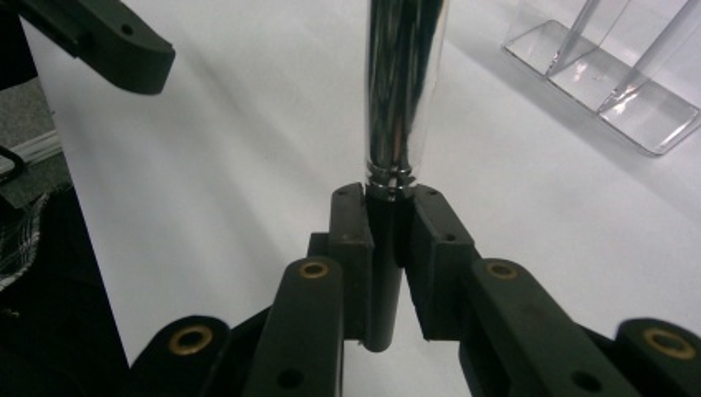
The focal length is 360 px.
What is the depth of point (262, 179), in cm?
21.5
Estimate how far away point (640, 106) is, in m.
0.224
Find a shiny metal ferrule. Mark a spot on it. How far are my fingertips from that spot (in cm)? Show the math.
Where the fingertips would meet: pixel (378, 219), depth ≈ 11.2 cm
Shiny metal ferrule: pixel (407, 20), depth ≈ 6.6 cm
Forward = object depth - fingertip depth = 6.6 - 11.2 = -4.6 cm
Right of the fingertips ≈ 0.2 cm
Down from the fingertips ≈ -4.0 cm
Straight-line distance = sqrt(forward^2 + right^2 + down^2) = sqrt((-4.6)^2 + 0.2^2 + (-4.0)^2) = 6.1 cm
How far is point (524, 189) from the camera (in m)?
0.206
